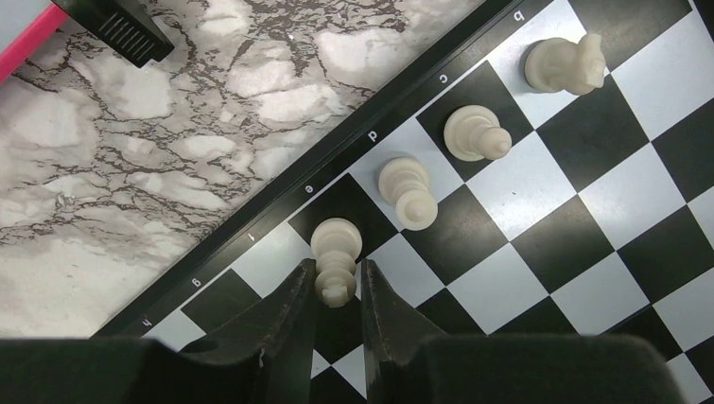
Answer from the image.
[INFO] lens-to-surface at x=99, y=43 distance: 6.3 inches
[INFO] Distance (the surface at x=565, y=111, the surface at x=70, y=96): 7.6 inches
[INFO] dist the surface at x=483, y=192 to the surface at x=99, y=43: 6.3 inches
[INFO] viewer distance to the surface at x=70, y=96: 6.5 inches
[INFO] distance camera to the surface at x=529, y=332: 7.0 inches
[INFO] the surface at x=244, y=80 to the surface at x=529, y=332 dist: 6.3 inches
